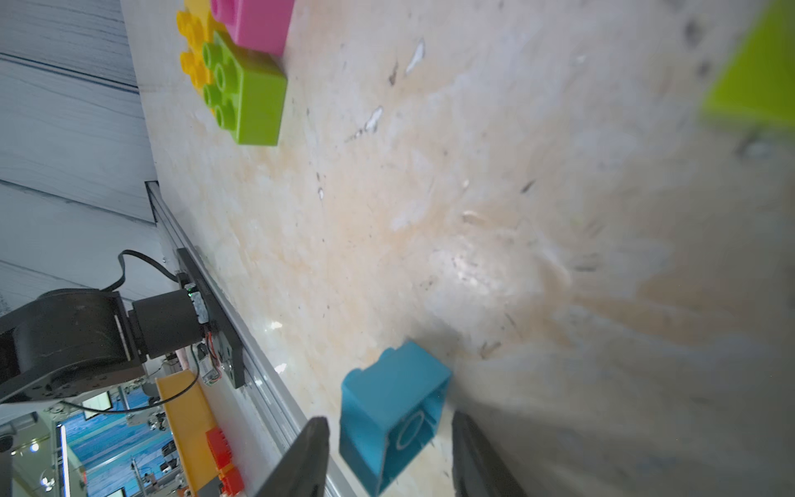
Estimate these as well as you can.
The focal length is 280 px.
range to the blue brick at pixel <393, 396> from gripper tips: 1.9 cm
